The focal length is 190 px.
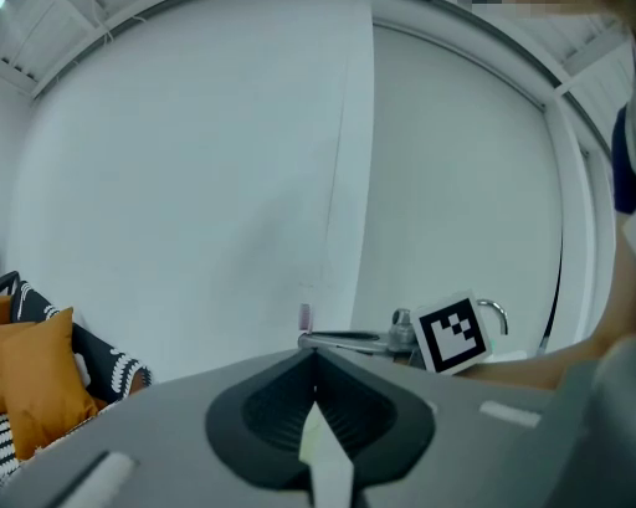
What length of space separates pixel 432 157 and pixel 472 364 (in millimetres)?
820

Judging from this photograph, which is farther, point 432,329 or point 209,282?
point 209,282

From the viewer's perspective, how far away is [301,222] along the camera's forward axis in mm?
472

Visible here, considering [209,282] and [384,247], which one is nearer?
[209,282]

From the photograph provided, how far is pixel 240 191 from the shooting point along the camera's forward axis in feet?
1.544

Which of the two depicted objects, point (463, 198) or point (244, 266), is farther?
point (463, 198)

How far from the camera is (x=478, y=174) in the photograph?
2.236 feet

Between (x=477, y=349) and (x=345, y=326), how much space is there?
0.368m

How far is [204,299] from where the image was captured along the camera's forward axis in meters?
0.462

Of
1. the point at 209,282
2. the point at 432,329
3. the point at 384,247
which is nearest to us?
the point at 432,329

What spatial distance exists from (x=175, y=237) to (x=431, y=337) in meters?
0.614

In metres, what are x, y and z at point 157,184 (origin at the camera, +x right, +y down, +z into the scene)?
(-0.505, -0.223, 0.466)

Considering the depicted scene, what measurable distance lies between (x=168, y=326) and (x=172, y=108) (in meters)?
0.747

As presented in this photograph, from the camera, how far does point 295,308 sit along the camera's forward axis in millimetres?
466

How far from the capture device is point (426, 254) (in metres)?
0.656

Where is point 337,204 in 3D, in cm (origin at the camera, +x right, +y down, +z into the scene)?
(5.0, -12.9, 47.6)

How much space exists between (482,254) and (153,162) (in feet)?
4.336

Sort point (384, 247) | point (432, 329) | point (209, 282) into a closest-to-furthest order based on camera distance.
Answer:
point (432, 329), point (209, 282), point (384, 247)

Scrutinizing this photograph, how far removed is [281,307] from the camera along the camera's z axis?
46.6 cm

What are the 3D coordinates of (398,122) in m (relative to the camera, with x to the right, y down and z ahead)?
(0.335, -0.555, 0.664)

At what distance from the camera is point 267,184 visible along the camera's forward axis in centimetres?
47.2

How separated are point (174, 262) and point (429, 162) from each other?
3.212 ft

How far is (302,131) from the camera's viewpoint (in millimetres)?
478
